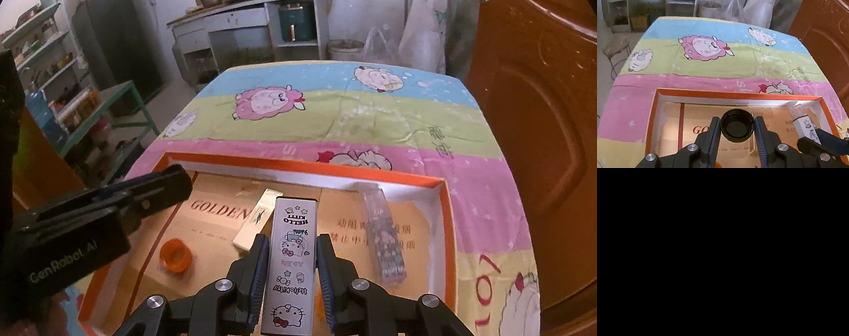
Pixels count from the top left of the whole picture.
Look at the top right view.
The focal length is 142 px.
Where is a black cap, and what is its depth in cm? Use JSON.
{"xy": [738, 124], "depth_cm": 12.5}
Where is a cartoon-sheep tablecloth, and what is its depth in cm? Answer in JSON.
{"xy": [705, 45], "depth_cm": 32.1}
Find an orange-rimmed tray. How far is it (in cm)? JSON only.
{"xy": [739, 95], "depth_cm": 20.8}
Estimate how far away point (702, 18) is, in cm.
42.2
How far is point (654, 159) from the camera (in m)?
0.06
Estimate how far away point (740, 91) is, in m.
0.25
